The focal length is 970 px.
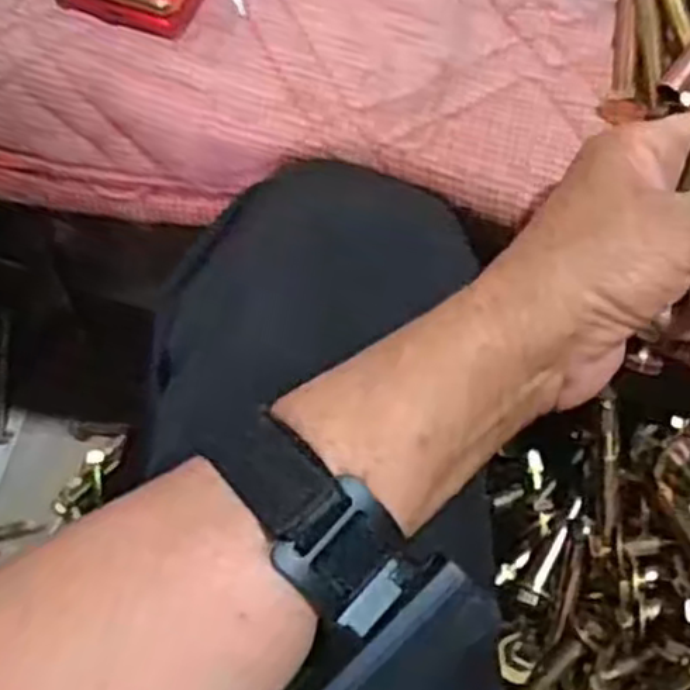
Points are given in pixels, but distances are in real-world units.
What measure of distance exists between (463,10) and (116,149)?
6.44 inches

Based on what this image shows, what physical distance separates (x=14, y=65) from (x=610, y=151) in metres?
0.26

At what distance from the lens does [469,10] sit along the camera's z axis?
1.399ft

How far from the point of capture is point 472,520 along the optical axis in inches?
15.19

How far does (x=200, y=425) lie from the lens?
352 mm

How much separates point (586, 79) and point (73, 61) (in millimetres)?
216

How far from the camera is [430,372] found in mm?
303

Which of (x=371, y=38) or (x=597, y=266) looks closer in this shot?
(x=597, y=266)

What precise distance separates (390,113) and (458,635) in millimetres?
217

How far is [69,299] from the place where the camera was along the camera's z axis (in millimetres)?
885

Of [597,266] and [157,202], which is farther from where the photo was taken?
[157,202]

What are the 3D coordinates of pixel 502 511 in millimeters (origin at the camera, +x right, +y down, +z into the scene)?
(92, 98, 557)

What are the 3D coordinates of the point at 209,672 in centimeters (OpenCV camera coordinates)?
(-3.8, 9.3, 27.3)

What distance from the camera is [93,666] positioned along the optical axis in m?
0.26

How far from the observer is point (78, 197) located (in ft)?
1.53

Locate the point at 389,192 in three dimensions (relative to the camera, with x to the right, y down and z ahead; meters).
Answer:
(0.018, -0.060, 0.393)

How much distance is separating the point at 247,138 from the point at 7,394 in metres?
0.56

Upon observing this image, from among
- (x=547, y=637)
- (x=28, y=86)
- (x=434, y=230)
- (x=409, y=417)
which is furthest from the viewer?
(x=547, y=637)

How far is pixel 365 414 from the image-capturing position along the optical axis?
0.977 feet

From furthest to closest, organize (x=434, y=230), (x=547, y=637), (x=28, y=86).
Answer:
(x=547, y=637) > (x=28, y=86) > (x=434, y=230)

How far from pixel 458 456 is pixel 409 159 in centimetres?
14.0

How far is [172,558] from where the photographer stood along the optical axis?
27.5 centimetres

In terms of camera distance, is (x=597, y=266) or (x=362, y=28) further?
(x=362, y=28)
